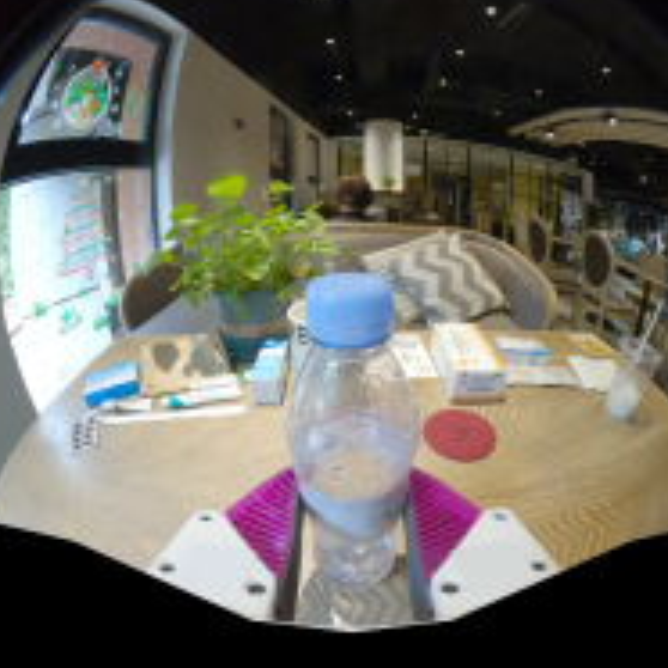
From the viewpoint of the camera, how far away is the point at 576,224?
15.855 ft

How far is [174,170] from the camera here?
4.859 ft

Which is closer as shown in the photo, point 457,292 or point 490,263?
point 457,292

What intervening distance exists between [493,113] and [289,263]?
551.7 cm

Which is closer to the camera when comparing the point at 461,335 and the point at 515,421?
the point at 515,421

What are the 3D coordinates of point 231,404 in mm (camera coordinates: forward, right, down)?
(399, -138, 92)

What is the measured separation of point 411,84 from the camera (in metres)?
3.305

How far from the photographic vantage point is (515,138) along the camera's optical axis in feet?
14.300

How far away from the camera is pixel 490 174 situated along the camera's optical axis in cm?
504.6

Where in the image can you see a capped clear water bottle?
(350,432)

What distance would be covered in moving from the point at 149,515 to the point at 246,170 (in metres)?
2.950

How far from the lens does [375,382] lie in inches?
3.61

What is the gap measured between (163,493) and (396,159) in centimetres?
532.2

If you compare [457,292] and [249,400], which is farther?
[457,292]

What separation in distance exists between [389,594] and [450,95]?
5322mm

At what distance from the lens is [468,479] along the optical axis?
0.270 meters

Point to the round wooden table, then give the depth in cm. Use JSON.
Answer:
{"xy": [562, 486], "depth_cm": 23.3}

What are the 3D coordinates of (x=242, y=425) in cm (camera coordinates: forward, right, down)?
(35.8, -11.2, 11.0)

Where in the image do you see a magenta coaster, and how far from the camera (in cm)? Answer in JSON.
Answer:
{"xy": [461, 436], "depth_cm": 32.7}

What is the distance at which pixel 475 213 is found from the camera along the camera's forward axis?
537.1 centimetres
